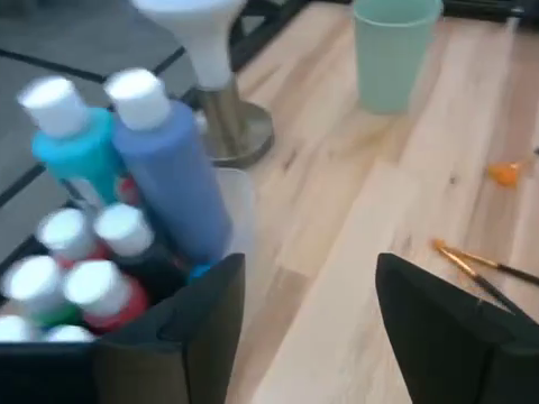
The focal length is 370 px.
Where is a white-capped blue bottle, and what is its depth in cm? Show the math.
Location: (73, 149)
Endpoints: (54, 76), (96, 210)
Size in the image = √((96 − 54)² + (210 − 76)²) = 140 px
Physical size ≈ 8.2 cm
Distance from the camera = focal length × physical size / size in the image = 370 × 8.2 / 140 = 21.7 cm
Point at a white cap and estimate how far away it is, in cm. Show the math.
Location: (53, 104)
Endpoints: (34, 122), (76, 90)
Size in the image = √((76 − 34)² + (122 − 90)²) = 53 px
Physical size ≈ 2.8 cm
Distance from the camera = focal length × physical size / size in the image = 370 × 2.8 / 53 = 19.5 cm
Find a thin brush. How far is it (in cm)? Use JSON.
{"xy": [532, 279], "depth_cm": 27.0}
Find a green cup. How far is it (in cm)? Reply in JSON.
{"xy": [385, 34], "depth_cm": 32.6}
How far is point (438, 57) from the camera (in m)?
0.465
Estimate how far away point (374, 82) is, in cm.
38.0
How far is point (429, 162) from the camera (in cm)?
35.6
